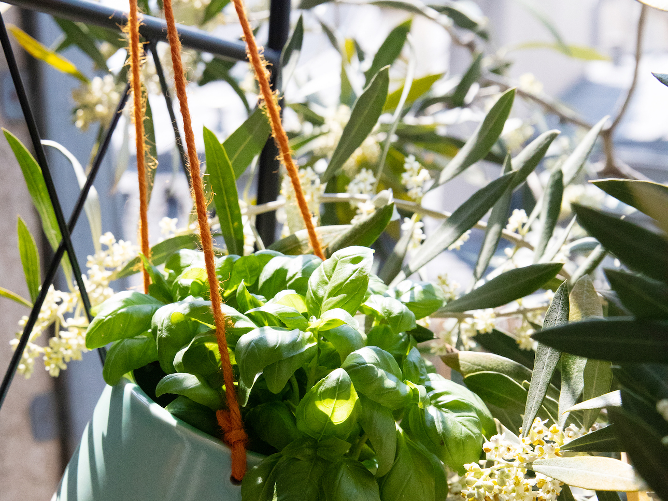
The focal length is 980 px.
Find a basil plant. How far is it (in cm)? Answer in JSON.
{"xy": [306, 390], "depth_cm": 47.1}
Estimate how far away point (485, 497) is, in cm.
45.6
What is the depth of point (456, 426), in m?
0.446
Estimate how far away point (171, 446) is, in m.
0.451
